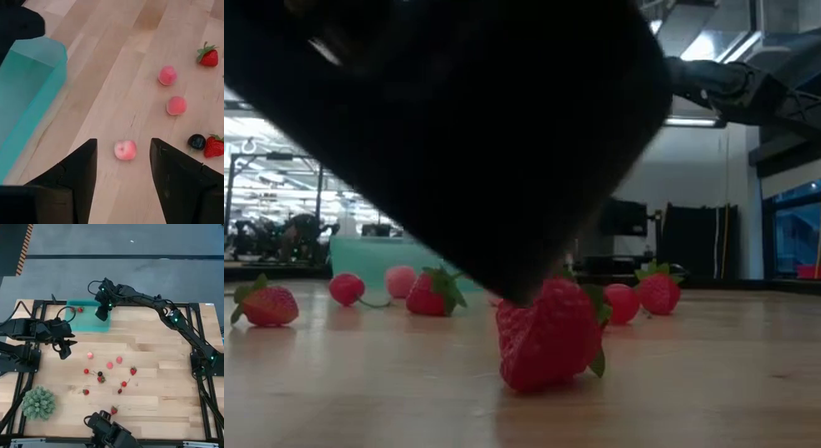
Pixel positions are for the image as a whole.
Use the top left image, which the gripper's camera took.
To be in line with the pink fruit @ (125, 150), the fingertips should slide 2.0 cm right.
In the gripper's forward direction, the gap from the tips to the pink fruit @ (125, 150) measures 16.2 cm.
